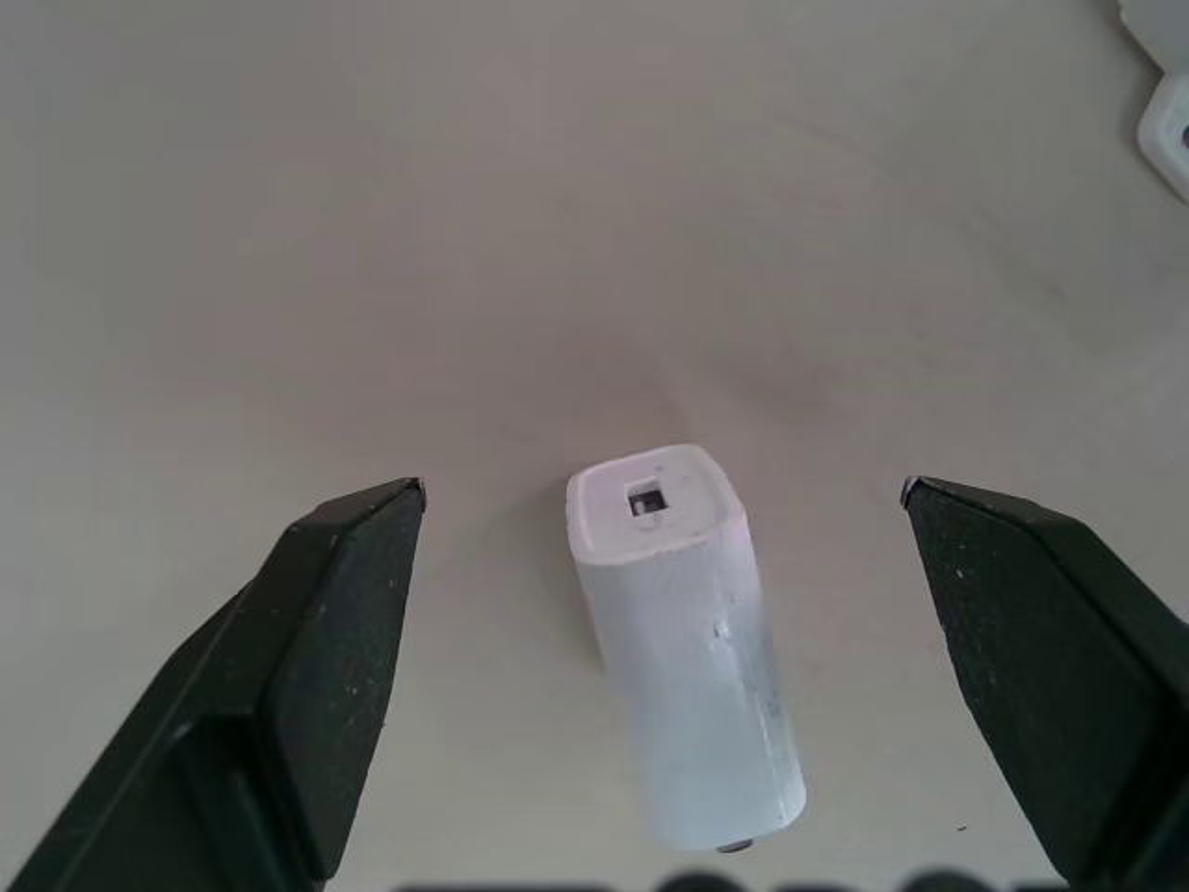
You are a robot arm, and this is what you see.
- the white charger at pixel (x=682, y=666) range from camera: 4 inches
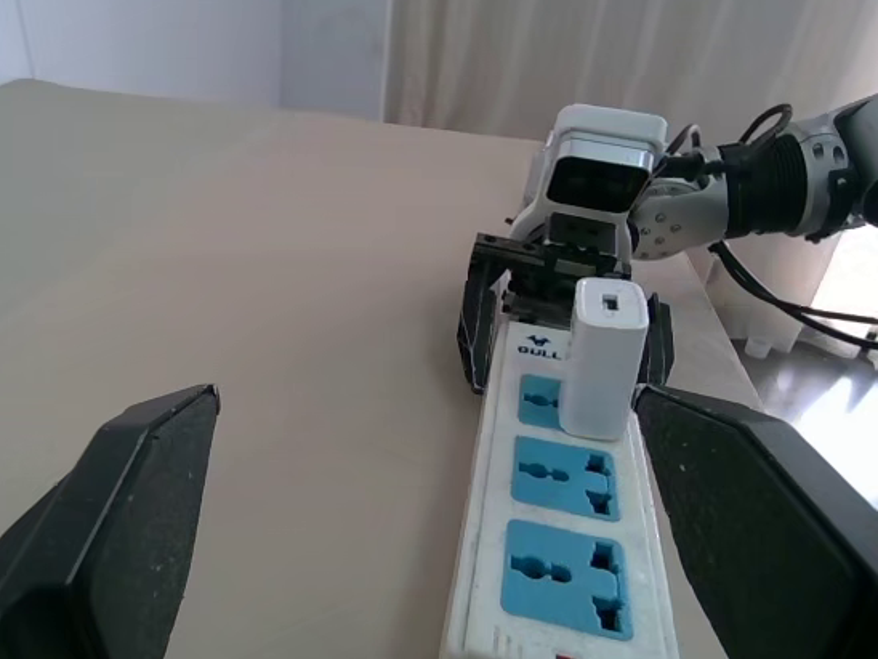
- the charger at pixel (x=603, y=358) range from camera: 8 inches
